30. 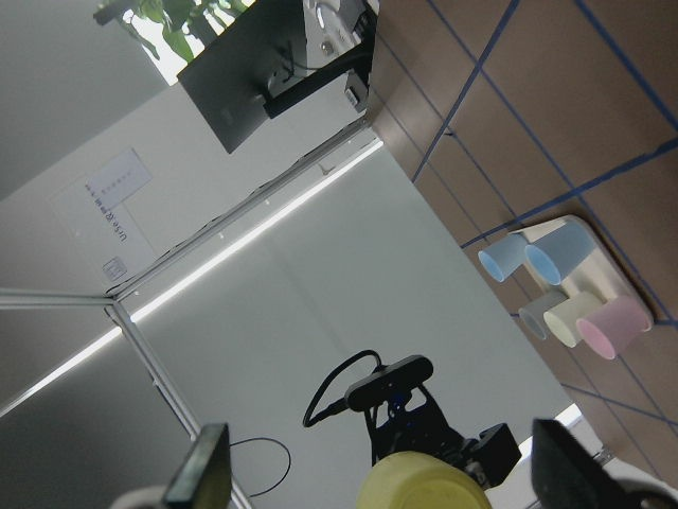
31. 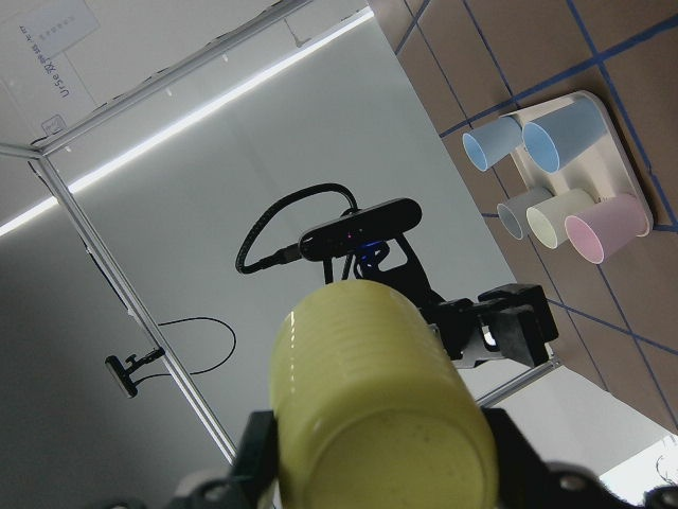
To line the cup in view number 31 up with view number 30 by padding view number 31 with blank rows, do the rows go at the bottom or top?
top
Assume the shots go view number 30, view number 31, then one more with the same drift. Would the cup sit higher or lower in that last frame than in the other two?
higher
